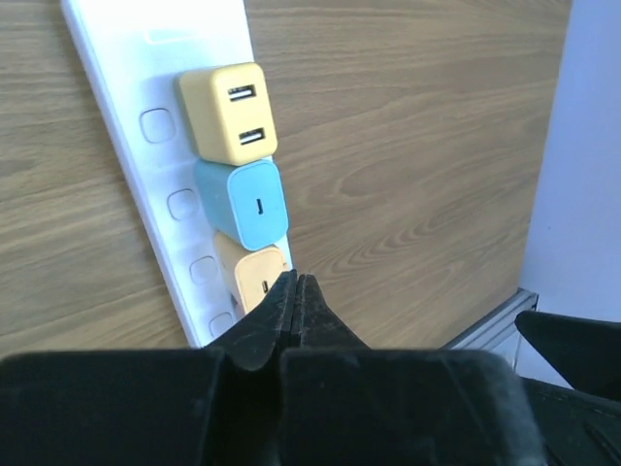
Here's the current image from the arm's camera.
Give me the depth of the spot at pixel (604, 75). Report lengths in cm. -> 46.6cm
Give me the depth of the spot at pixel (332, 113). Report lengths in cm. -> 27.9cm
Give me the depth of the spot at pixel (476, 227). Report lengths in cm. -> 46.6cm
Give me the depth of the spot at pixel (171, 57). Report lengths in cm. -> 17.5cm
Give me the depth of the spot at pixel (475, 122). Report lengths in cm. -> 39.6cm
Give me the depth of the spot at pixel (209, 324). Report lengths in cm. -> 23.3cm
